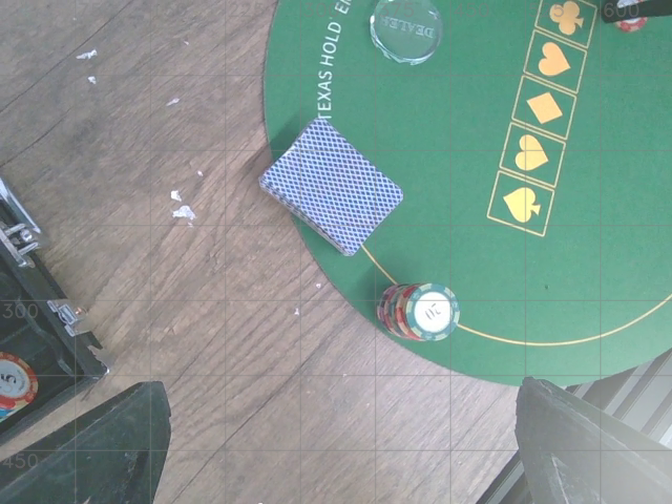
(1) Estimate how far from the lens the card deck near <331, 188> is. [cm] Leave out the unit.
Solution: 30.0
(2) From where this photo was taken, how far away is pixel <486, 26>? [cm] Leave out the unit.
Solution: 36.0
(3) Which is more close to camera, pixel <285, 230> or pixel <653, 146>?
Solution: pixel <285, 230>
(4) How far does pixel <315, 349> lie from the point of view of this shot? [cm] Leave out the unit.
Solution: 32.0
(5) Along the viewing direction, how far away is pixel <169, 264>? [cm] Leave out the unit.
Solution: 30.7
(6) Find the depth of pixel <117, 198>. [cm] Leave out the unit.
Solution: 30.5
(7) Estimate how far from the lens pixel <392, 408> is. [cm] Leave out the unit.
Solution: 32.6
